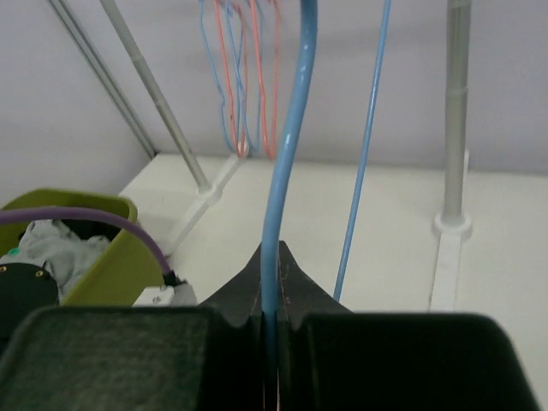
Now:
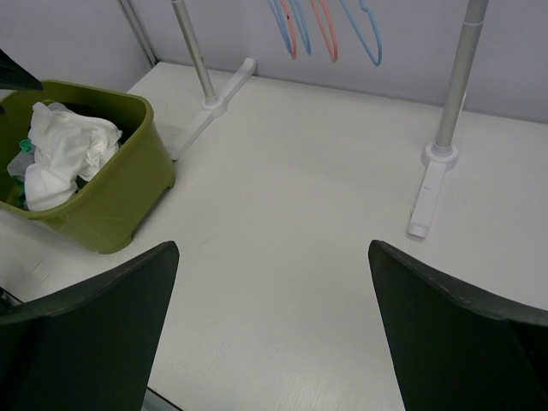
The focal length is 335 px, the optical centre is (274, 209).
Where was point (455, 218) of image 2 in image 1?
[483, 300]
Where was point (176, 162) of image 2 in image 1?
[170, 257]
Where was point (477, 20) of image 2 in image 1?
[460, 88]
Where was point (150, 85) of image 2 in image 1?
[147, 178]
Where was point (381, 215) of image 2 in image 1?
[395, 302]
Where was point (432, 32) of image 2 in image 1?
[420, 100]
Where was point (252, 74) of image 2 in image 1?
[245, 157]
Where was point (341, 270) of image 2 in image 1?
hidden
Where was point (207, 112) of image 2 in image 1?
[201, 201]
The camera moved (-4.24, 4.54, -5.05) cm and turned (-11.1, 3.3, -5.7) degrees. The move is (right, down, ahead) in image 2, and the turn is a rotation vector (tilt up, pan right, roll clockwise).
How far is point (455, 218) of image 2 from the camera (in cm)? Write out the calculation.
In image 1: (483, 300)
Lens distortion: small
With the camera's turn undone = (483, 300) rotated by (11.1, -3.3, 5.7) degrees = (444, 249)
Parallax in y = 249 - 218 = 31 px
Pixels from centre = 249 - 209 = 40 px
Depth = (focal length × move down - pixels from centre × move ahead) / parallax = (335 × 4.54 - 40 × (-5.05)) / 31 = (1520.9 - (-202)) / 31 = 1722.9 / 31 = 55.6 cm
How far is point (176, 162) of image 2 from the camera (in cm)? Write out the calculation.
In image 1: (170, 257)
Lens distortion: small
With the camera's turn undone = (170, 257) rotated by (11.1, -3.3, 5.7) degrees = (148, 180)
Parallax in x = 148 - 176 = -28 px
Pixels from centre = 148 - 274 = -126 px
Depth = (focal length × move right - pixels from centre × move ahead) / parallax = (335 × (-4.24) - (-126) × (-5.05)) / (-28) = (-1420.4 - 636.3) / (-28) = -2056.7 / (-28) = 73.5 cm
